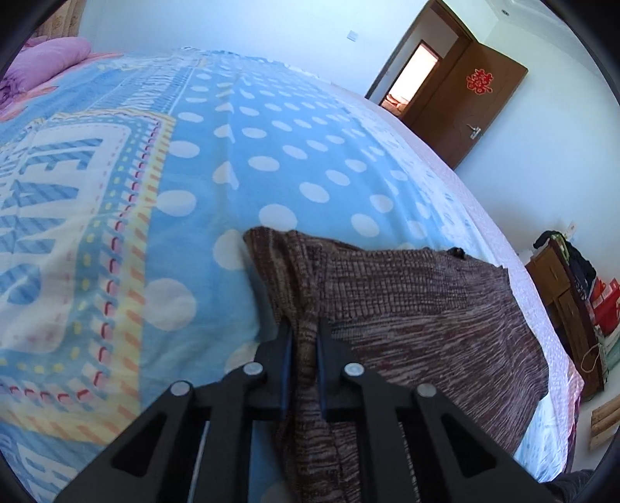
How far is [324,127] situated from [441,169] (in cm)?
53.0

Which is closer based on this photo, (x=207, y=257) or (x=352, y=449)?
(x=352, y=449)

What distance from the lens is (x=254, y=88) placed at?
36.2 centimetres

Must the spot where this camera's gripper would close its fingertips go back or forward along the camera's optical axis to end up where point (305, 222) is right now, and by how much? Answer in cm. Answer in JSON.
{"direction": "forward", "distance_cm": 5.6}

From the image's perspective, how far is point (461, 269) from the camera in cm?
21.0

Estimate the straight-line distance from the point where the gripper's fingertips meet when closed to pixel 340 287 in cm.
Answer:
3.1

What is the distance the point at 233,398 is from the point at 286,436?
0.147ft

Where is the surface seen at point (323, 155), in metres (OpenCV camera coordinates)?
(0.026, -0.136, 0.274)

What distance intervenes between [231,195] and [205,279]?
7.6 centimetres

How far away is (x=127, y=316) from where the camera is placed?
0.09 m

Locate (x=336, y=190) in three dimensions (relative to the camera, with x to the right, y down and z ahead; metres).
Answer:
(0.035, -0.077, 0.237)

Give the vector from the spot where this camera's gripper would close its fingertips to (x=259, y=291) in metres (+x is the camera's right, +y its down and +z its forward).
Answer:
(-0.024, -0.019, 0.001)

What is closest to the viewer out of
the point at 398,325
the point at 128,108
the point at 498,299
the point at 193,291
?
the point at 193,291

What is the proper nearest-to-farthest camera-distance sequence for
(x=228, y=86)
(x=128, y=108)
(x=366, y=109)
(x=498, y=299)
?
(x=128, y=108) → (x=498, y=299) → (x=228, y=86) → (x=366, y=109)

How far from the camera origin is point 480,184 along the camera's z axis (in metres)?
1.71

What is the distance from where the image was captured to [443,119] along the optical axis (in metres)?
1.83

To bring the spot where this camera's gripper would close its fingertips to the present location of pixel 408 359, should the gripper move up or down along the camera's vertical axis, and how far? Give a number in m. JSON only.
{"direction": "down", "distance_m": 0.025}

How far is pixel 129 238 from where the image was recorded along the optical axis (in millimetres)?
110

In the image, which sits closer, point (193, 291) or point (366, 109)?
point (193, 291)

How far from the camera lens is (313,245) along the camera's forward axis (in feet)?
0.48

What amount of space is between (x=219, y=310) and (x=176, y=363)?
36 mm

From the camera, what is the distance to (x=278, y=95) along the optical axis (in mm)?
380

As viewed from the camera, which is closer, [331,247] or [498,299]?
[331,247]

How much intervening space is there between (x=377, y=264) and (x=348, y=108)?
0.56m

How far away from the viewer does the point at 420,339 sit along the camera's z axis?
0.14 metres

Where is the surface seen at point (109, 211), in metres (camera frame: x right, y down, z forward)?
(-0.123, -0.034, 0.111)

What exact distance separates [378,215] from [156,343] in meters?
0.23
